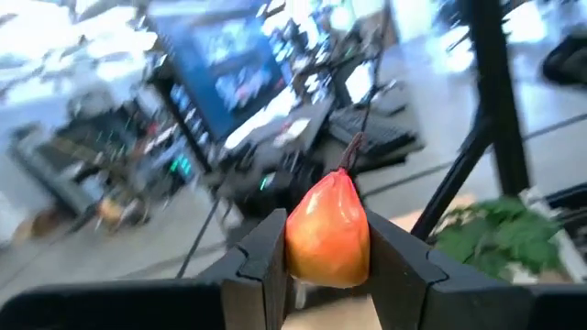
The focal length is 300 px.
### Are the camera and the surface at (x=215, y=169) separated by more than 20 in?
yes

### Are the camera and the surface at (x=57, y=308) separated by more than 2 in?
no

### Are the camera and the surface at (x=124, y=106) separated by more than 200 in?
no

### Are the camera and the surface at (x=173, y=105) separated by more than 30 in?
yes

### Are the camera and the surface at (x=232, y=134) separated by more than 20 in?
yes

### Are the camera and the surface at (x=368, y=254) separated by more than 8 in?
no

